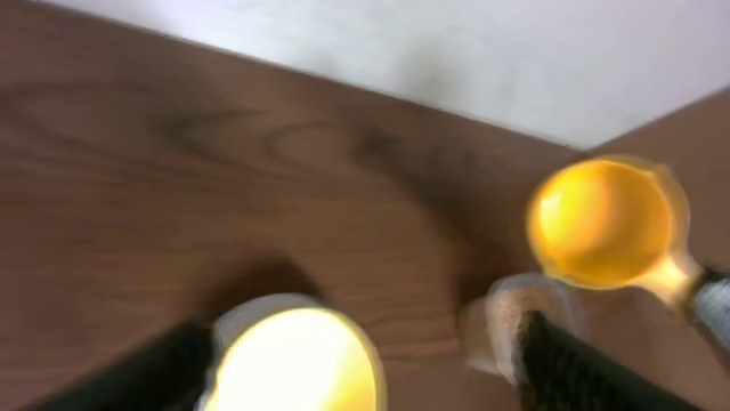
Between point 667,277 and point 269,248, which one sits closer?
point 667,277

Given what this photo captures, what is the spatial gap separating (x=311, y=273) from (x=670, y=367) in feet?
2.490

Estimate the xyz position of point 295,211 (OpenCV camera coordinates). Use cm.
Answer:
(-7.3, 0.6, 37.6)

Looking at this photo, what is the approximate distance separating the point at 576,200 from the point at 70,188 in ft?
1.120

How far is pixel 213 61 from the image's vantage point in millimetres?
375

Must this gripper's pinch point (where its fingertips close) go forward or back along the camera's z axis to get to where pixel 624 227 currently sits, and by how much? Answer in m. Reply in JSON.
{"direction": "forward", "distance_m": 0.099}

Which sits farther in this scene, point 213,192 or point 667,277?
point 213,192

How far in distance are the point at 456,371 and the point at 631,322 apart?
0.528 meters

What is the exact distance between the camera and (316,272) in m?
0.367

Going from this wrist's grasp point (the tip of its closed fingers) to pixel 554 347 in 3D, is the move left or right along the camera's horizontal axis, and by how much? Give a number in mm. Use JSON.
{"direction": "right", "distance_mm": 43}

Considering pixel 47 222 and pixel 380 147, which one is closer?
pixel 47 222

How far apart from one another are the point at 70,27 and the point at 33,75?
0.183 ft

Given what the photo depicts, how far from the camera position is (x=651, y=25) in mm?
495

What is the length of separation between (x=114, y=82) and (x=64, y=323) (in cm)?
19.6

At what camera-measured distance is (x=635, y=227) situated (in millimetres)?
191

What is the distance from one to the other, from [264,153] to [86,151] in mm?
146

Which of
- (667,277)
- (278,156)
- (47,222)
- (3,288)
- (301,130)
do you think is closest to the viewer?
(667,277)

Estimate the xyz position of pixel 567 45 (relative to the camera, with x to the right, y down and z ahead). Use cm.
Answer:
(27.0, -21.8, 49.8)

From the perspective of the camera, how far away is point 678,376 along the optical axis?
696 millimetres

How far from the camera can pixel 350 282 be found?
387 millimetres

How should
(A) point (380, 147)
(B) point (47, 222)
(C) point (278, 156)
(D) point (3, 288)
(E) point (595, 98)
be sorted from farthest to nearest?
(E) point (595, 98) → (A) point (380, 147) → (C) point (278, 156) → (B) point (47, 222) → (D) point (3, 288)

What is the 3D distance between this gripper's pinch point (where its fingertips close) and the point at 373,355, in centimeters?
30.4

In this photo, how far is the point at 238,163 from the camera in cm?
35.6

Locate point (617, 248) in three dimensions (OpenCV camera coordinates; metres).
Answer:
(0.133, 0.023, 0.195)

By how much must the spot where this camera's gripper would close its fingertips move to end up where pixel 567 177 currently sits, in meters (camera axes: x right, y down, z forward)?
(0.108, -0.049, 0.102)

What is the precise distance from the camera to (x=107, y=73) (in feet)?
1.021

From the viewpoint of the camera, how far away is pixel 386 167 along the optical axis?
0.472 metres
